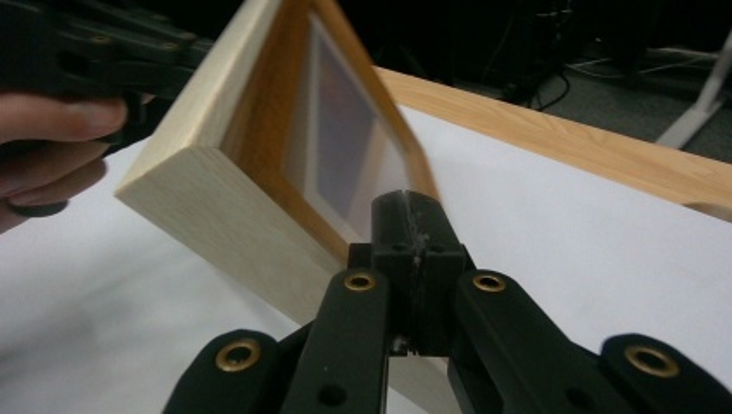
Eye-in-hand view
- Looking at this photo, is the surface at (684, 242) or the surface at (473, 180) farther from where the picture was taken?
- the surface at (473, 180)
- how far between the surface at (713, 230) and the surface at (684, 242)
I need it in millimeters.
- about 24 mm
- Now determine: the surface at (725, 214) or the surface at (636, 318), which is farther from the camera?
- the surface at (725, 214)
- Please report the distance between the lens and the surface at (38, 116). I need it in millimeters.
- about 137 mm
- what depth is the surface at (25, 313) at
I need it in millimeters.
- about 304 mm
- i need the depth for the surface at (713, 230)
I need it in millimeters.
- about 253 mm
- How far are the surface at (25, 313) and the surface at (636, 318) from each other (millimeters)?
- about 446 mm
